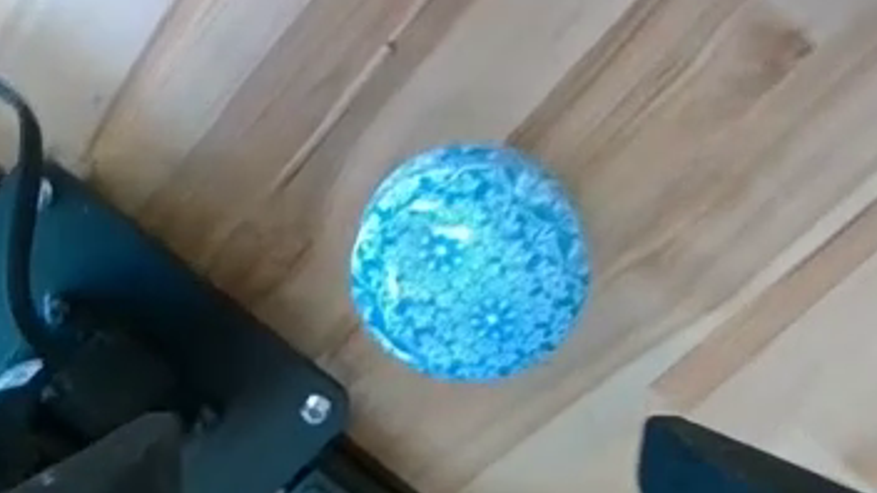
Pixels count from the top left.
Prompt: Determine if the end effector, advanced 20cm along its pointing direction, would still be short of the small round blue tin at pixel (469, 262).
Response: nope

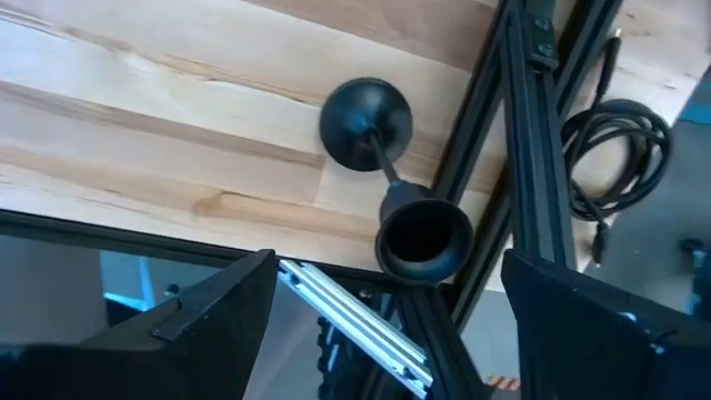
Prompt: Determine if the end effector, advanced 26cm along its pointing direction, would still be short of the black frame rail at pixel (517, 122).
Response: nope

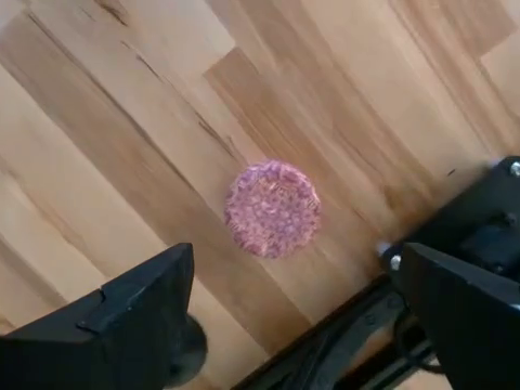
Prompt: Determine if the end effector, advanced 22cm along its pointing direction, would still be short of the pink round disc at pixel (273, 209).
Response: nope

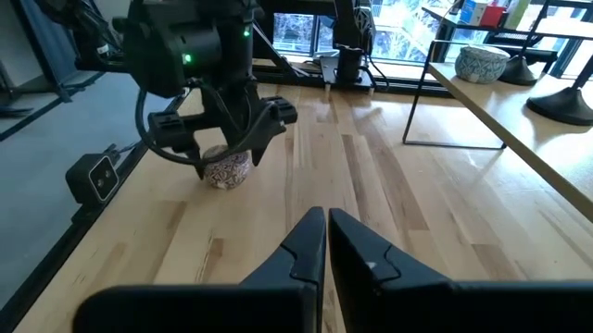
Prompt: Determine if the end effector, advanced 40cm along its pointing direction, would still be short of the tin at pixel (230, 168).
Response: nope

